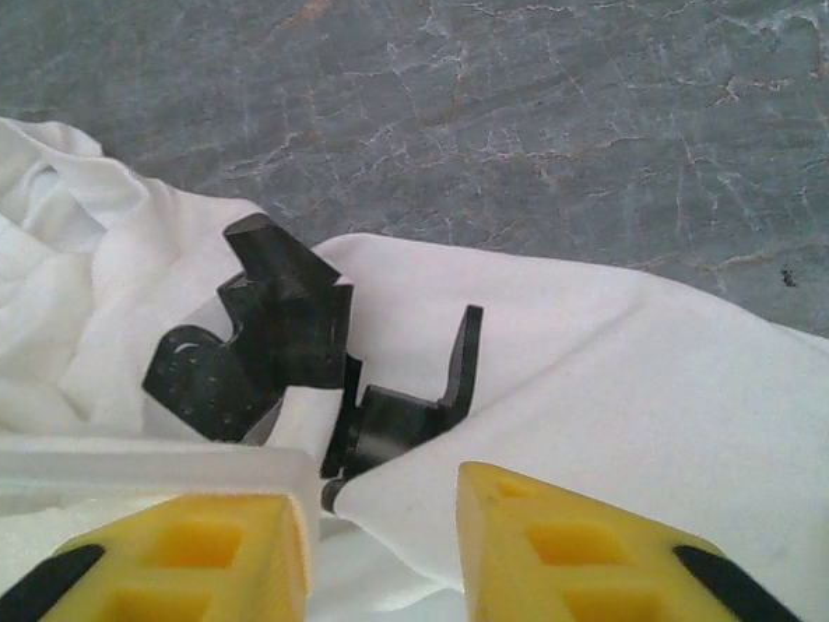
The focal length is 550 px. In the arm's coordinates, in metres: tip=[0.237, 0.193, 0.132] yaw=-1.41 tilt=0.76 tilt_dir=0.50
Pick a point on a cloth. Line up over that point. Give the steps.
Cloth: at (631, 390)
Spot straight below the gripper: (468, 459)
Gap right in the picture ≈ 0.050 m
Gap up in the picture ≈ 0.020 m
Picture right, in the arm's axes = (cos(yaw), sin(yaw)) = (cos(-1.41), sin(-1.41)) = (0.160, -0.987)
Picture up, in the arm's axes = (-sin(yaw), cos(yaw)) = (0.987, 0.160)
Move = gap right · picture right + gap up · picture up = 0.050 · (0.160, -0.987) + 0.020 · (0.987, 0.160) = (0.028, -0.046) m
New position = tip + move = (0.237, 0.193) + (0.028, -0.046) = (0.265, 0.147) m
Distance to move = √(0.028² + (-0.046)²) = 0.054 m
Lined up to begin with (within 0.02 m)? 0.054 ≥ 0.02, so no
